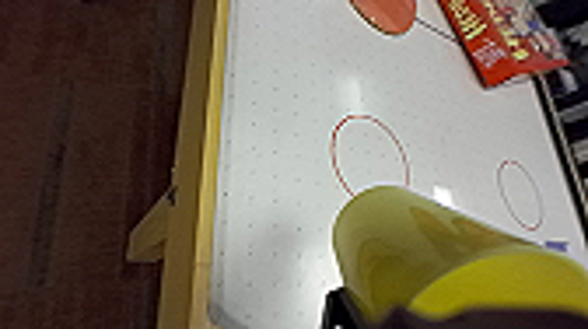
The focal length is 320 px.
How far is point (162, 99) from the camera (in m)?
1.10
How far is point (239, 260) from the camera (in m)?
0.28
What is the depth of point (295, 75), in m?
0.37
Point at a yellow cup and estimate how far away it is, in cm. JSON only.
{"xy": [432, 264], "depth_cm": 9.8}
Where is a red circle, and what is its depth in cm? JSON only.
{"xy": [530, 229], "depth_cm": 53.6}
